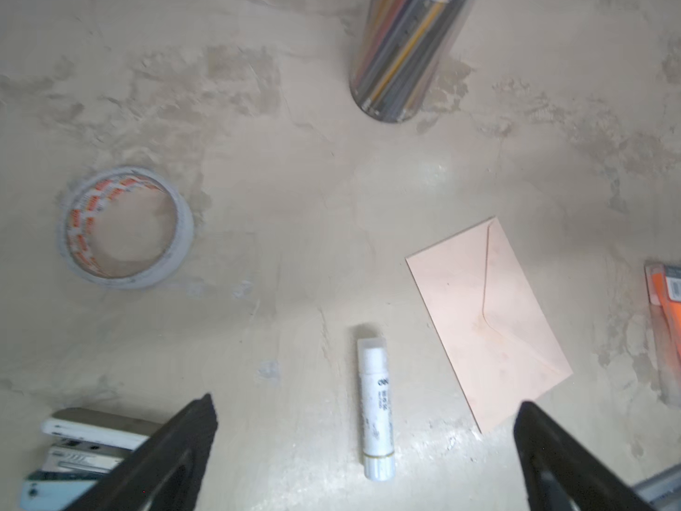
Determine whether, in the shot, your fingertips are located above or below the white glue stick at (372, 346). Below
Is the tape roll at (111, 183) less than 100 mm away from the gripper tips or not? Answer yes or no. No
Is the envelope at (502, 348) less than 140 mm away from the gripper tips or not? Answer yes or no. No
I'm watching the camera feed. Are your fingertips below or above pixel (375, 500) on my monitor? Above
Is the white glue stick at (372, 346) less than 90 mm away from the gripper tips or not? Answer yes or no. No
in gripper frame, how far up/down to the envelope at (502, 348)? Down by 133 mm
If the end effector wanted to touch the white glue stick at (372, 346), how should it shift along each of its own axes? Right by 11 mm / down by 105 mm / forward by 137 mm
